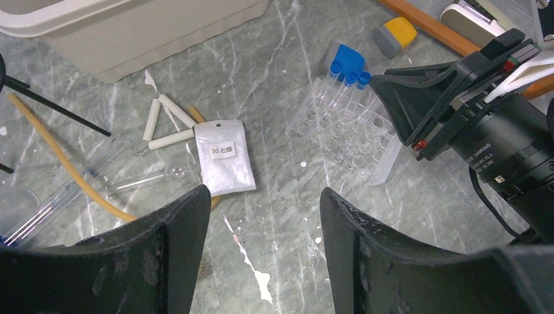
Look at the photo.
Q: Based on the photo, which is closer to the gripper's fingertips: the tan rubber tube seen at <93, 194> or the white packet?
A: white packet
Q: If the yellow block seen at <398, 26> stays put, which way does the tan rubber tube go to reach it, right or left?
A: right
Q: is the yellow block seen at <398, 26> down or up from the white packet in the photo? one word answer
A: up
